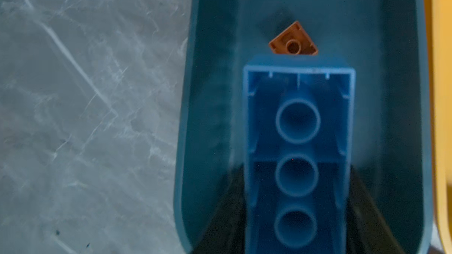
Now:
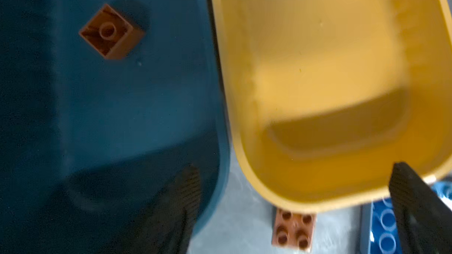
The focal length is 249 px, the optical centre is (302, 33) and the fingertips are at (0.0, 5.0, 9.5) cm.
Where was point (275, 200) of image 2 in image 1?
out of view
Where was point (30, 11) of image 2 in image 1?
[227, 12]
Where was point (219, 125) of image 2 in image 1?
[426, 173]
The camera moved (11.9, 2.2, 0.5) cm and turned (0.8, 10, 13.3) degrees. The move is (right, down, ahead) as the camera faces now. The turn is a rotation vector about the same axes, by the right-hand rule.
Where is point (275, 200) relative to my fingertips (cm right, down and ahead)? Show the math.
Same point in image 1: out of view, so can't triangulate
Depth ≈ 15.7 cm
Right of the camera ≈ -1.7 cm
Down from the camera ≈ 9.9 cm
From the fingertips = (right, down, depth) - fingertips = (-1.7, 9.9, 15.7) - (0.0, 5.0, 9.5) = (-1.7, 4.9, 6.2) cm
Between the fingers? no
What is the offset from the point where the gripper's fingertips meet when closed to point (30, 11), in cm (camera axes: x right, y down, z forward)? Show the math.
Same point in image 1: (227, 12)
Lens distortion: small
With the camera's turn undone = (227, 12) rotated by (-0.8, -10, -13.3) degrees = (174, 38)
Disparity in x = 174 - 30 = 144 px
Pixels from centre = 174 - 302 = -128 px
Depth = (focal length · move right - pixels from centre · move ahead) / disparity = (249 · 11.9 - (-128) · 0.5) / 144 = (2963.1 - (-64)) / 144 = 3027.1 / 144 = 21.0 cm
Right of the camera = (x - centre x) · depth / focal length = (30 - 302) · 21.0 / 249 = -22.9 cm
Down from the camera = (y - centre y) · depth / focal length = (11 - 33) · 21.0 / 249 = -1.9 cm
From the fingertips = (right, down, depth) - fingertips = (-22.9, -1.9, 21.0) - (0.0, 5.0, 9.5) = (-22.9, -6.9, 11.5) cm
Between the fingers? no
